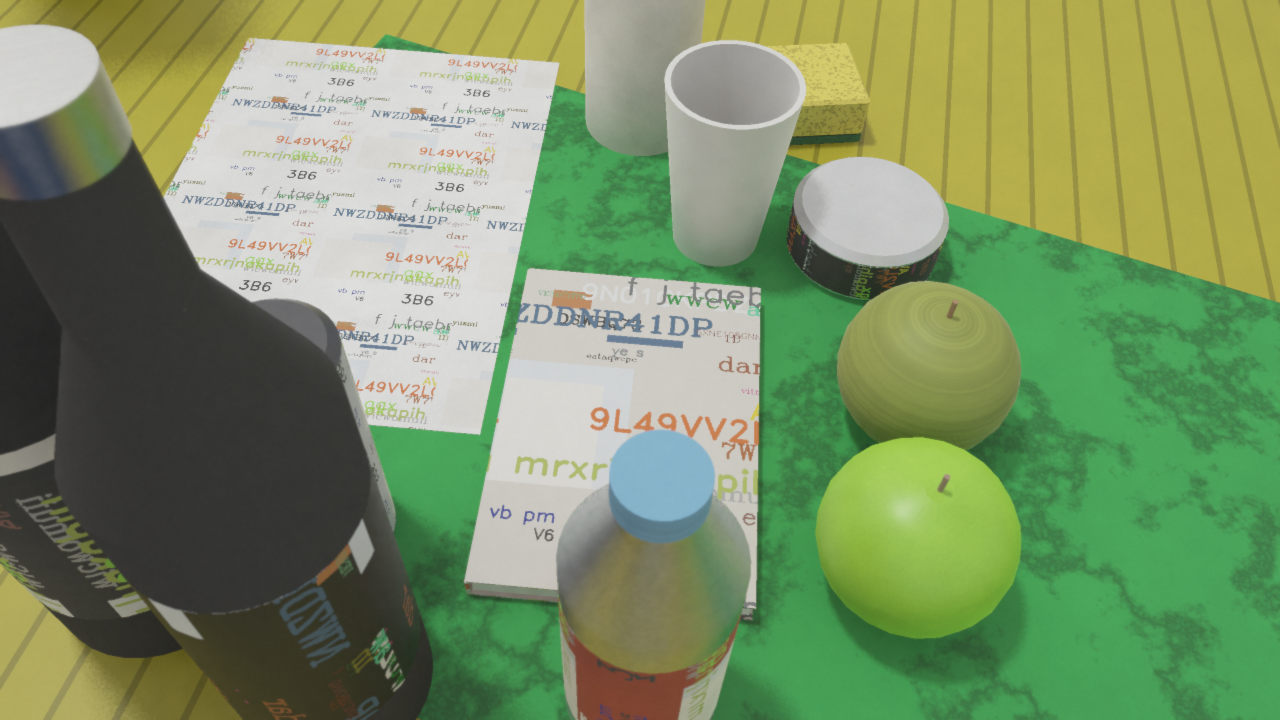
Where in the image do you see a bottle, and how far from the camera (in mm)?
[199,422], 239 mm

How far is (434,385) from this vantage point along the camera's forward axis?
0.515m

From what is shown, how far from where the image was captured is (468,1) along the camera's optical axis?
719 mm

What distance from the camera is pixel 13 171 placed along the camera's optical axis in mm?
184

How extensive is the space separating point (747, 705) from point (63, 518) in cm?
26.6

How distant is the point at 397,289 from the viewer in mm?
553

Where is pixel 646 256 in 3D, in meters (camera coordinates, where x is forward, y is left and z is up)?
(0.574, -0.004, 0.058)

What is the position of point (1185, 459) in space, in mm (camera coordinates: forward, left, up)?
(503, -270, -49)

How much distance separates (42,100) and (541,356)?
13.37 inches

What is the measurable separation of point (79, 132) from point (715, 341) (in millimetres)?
367

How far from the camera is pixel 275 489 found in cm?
25.7

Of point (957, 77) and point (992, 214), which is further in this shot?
point (957, 77)

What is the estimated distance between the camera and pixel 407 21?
27.63 inches

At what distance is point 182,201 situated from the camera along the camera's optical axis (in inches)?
23.15

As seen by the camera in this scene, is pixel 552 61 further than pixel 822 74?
Yes

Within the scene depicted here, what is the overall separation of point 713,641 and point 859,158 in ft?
1.131

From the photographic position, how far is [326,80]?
65.9cm

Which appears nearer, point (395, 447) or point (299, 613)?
point (299, 613)
